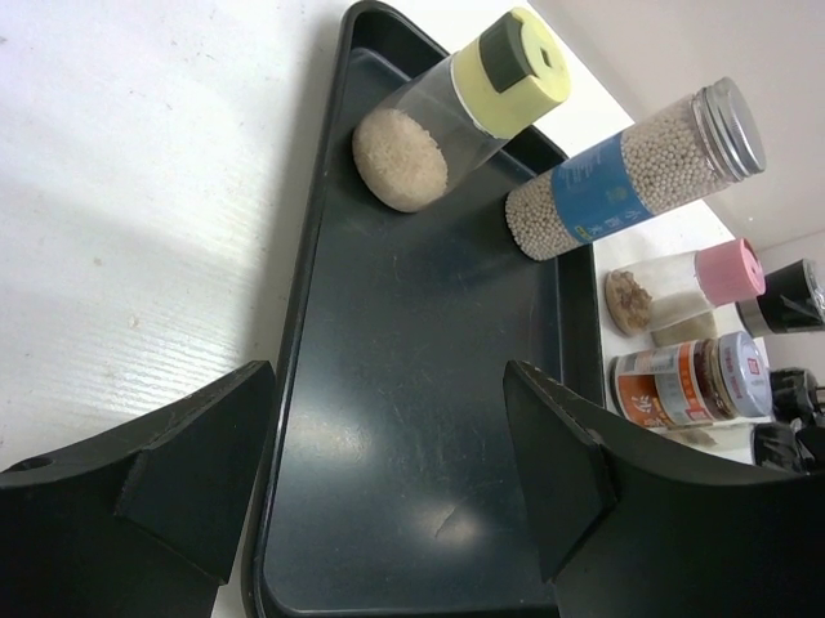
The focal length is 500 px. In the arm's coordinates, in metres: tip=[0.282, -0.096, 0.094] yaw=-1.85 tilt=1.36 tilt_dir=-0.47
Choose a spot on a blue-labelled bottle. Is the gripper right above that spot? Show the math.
Blue-labelled bottle: at (620, 174)
Going straight down, the gripper lands at: (288, 406)
Gap right in the image ≈ 0.166 m
Gap up in the image ≈ 0.153 m
Image right, in the arm's axes = (cos(yaw), sin(yaw)) = (cos(-1.85), sin(-1.85)) = (-0.276, -0.961)
Image up, in the arm's axes = (-sin(yaw), cos(yaw)) = (0.961, -0.276)
Move = gap right · image right + gap up · image up = 0.166 · (-0.276, -0.961) + 0.153 · (0.961, -0.276) = (0.101, -0.202) m
Target = tip + move = (0.282, -0.096) + (0.101, -0.202) = (0.383, -0.298) m
Distance to move = √(0.101² + (-0.202)²) = 0.226 m
Lined up (within 0.02 m)? 0.226 ≥ 0.02, so no
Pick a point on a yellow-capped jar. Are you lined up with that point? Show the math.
Yellow-capped jar: at (451, 116)
Going straight down, the gripper lands at: (288, 406)
Gap right in the image ≈ 0.043 m
Gap up in the image ≈ 0.135 m
Image right, in the arm's axes = (cos(yaw), sin(yaw)) = (cos(-1.85), sin(-1.85)) = (-0.276, -0.961)
Image up, in the arm's axes = (-sin(yaw), cos(yaw)) = (0.961, -0.276)
Move = gap right · image right + gap up · image up = 0.043 · (-0.276, -0.961) + 0.135 · (0.961, -0.276) = (0.118, -0.079) m
Target = tip + move = (0.282, -0.096) + (0.118, -0.079) = (0.400, -0.175) m
Distance to move = √(0.118² + (-0.079)²) = 0.142 m
Lined up (within 0.02 m)? 0.142 ≥ 0.02, so no
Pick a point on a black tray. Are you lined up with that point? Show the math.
Black tray: at (426, 283)
Going straight down, the gripper lands at: (288, 406)
Gap right in the image ≈ 0.090 m
Gap up in the image ≈ 0.088 m
Image right, in the arm's axes = (cos(yaw), sin(yaw)) = (cos(-1.85), sin(-1.85)) = (-0.276, -0.961)
Image up, in the arm's axes = (-sin(yaw), cos(yaw)) = (0.961, -0.276)
Move = gap right · image right + gap up · image up = 0.090 · (-0.276, -0.961) + 0.088 · (0.961, -0.276) = (0.060, -0.111) m
Target = tip + move = (0.282, -0.096) + (0.060, -0.111) = (0.342, -0.207) m
Distance to move = √(0.060² + (-0.111)²) = 0.126 m
Lined up (within 0.02 m)? 0.126 ≥ 0.02, so no
